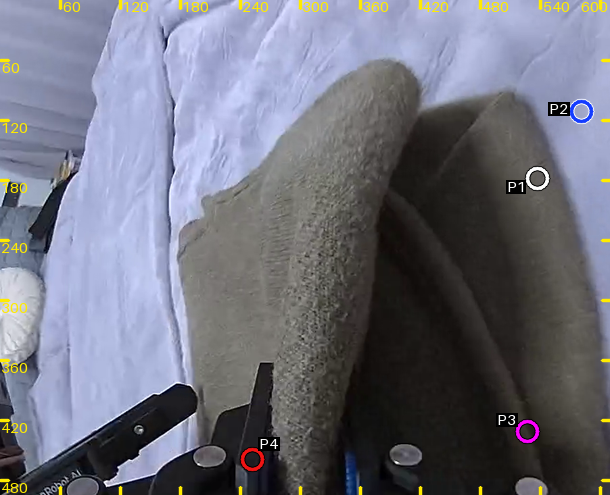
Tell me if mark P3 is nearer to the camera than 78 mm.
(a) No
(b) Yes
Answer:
(a)
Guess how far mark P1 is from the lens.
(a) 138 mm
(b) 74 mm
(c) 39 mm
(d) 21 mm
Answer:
(a)
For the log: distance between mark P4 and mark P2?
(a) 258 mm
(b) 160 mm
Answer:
(b)
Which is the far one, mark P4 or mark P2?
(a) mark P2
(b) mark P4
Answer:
(a)
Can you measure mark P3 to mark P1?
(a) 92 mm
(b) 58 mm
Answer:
(a)
